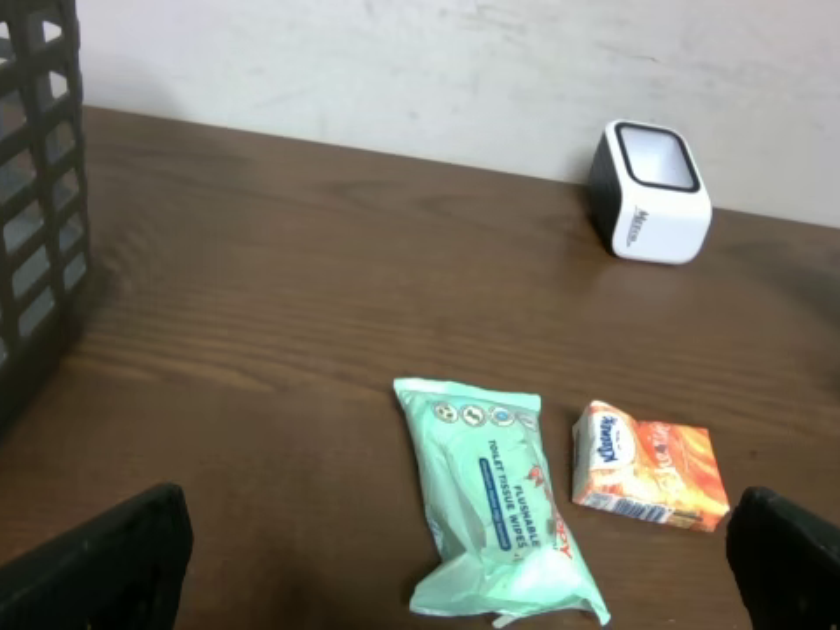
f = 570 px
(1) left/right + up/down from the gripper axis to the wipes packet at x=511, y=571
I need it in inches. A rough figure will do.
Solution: Right by 1 inch / down by 5 inches
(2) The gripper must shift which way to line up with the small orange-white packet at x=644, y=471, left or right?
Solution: Right
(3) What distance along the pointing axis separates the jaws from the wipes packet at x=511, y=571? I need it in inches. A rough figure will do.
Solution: Around 4 inches
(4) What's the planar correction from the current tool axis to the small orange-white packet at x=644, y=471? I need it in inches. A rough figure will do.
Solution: Right by 4 inches / down by 5 inches
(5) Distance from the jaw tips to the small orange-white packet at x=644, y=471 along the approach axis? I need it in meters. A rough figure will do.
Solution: Around 0.15 meters
